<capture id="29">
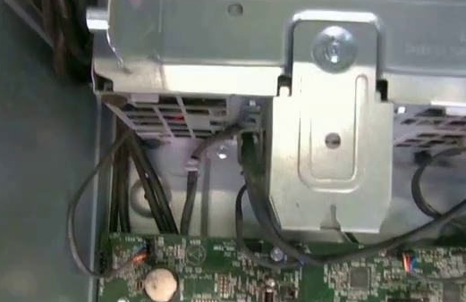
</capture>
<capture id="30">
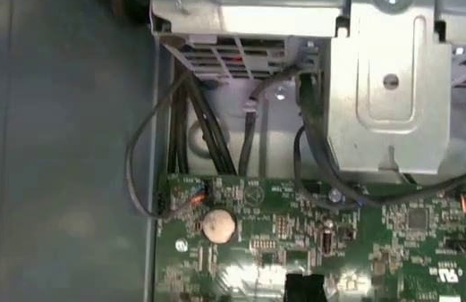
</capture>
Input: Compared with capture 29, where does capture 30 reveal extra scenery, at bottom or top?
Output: bottom
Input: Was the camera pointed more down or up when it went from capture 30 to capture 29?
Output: up
